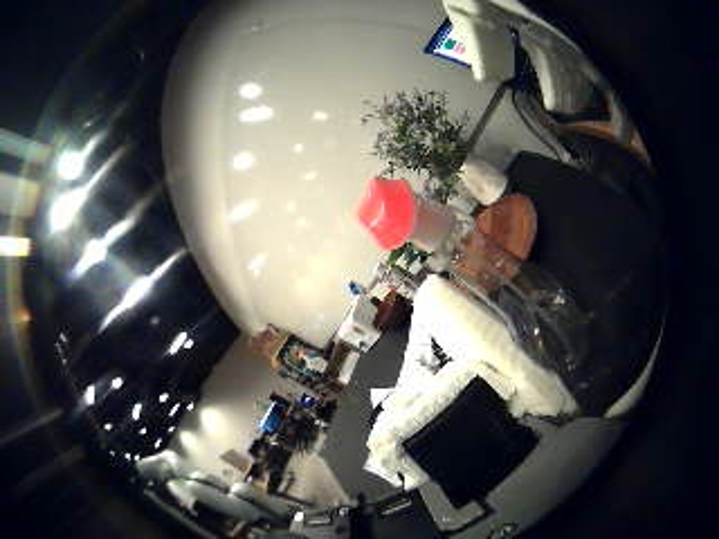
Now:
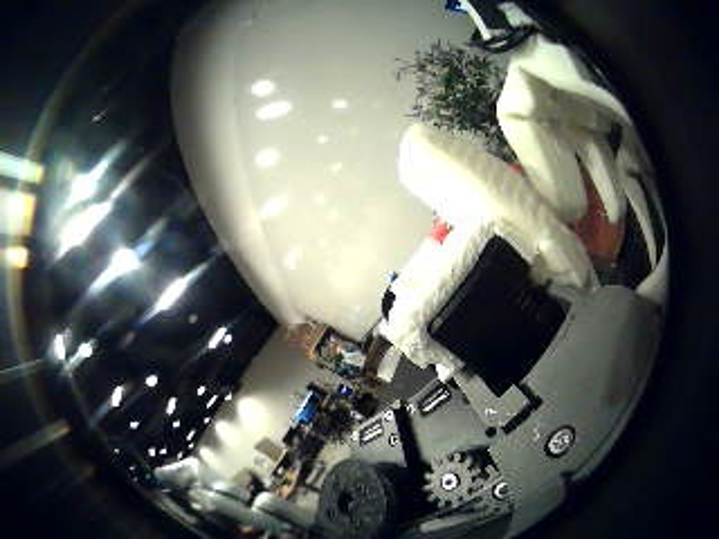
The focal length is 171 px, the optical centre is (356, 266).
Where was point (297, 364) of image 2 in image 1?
[259, 374]
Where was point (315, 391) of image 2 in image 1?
[278, 402]
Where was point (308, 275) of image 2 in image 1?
[274, 281]
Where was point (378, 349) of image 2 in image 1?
[340, 355]
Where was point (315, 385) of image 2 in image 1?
[278, 395]
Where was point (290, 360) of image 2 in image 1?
[252, 369]
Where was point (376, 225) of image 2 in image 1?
[339, 239]
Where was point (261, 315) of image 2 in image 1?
[223, 321]
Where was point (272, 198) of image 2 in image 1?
[245, 205]
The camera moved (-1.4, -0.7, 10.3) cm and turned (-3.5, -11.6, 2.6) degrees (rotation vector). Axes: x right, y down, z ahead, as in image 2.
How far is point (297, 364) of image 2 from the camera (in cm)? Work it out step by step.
Match in image 1: (259, 374)
Lens distortion: too large to triangulate
Estimated depth ≈ 493.2 cm
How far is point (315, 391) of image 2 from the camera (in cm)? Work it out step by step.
Match in image 1: (278, 402)
Lens distortion: too large to triangulate
Estimated depth ≈ 426.0 cm
